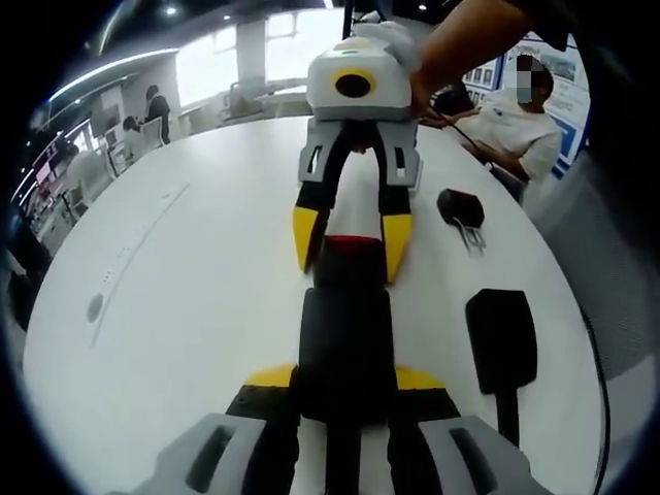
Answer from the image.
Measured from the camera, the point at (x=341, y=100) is 0.131 metres away.
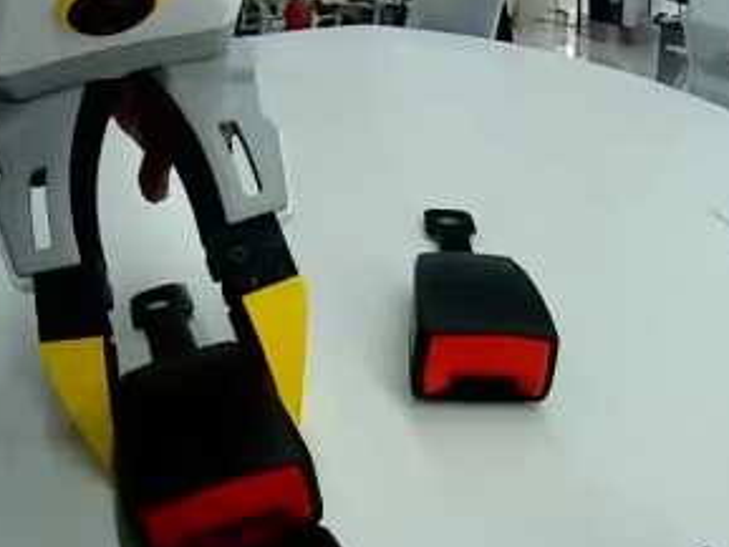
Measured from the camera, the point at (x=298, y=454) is 0.127 metres away.
